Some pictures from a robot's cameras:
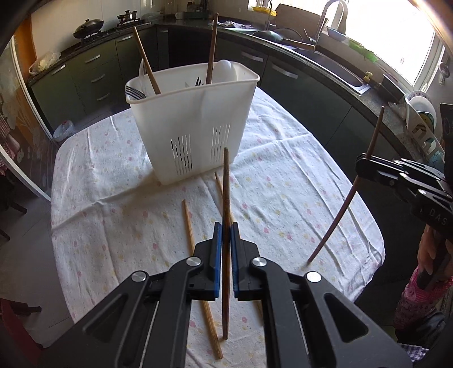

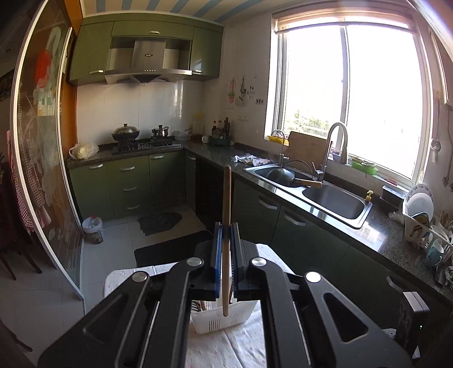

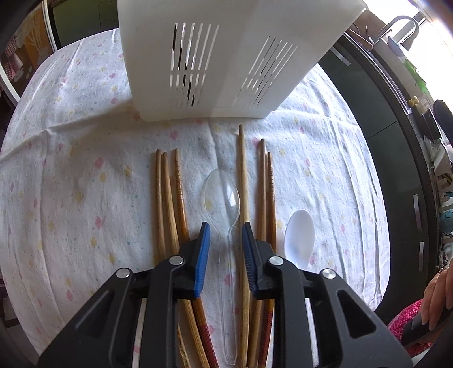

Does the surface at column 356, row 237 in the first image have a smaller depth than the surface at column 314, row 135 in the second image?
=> Yes.
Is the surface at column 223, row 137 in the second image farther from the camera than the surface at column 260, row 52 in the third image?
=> Yes.
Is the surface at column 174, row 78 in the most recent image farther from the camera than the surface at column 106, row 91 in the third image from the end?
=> No.
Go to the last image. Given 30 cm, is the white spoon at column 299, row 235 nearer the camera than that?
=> Yes.
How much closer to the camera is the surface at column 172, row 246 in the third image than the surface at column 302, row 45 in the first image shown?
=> 48.5 cm.
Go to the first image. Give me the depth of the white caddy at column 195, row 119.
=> 17.6 cm.
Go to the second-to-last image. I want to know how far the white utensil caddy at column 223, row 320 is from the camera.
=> 28.2 cm.
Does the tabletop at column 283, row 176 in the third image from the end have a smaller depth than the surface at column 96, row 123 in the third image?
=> No.
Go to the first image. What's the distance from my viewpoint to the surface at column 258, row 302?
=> 18.9 cm.
